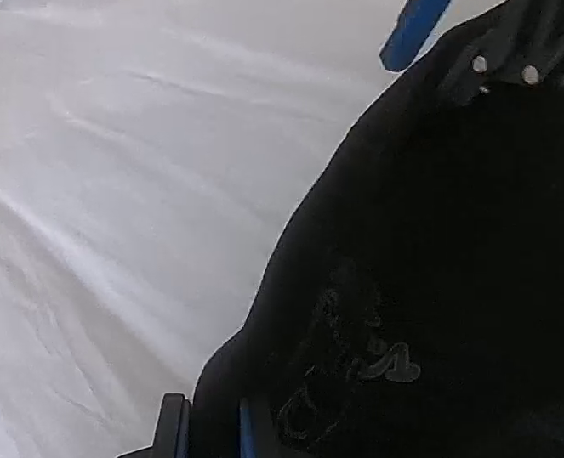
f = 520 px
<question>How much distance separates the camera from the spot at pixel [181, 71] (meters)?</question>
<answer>0.561 meters</answer>
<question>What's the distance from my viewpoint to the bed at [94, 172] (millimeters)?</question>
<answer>469 millimeters</answer>
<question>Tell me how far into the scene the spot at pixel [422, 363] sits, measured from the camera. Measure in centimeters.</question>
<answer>21.4 centimeters</answer>
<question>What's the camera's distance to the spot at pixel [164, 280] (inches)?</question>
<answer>14.1 inches</answer>
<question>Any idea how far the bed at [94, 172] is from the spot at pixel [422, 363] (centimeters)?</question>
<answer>36.3 centimeters</answer>
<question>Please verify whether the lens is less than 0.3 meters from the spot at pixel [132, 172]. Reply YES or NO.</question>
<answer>NO</answer>
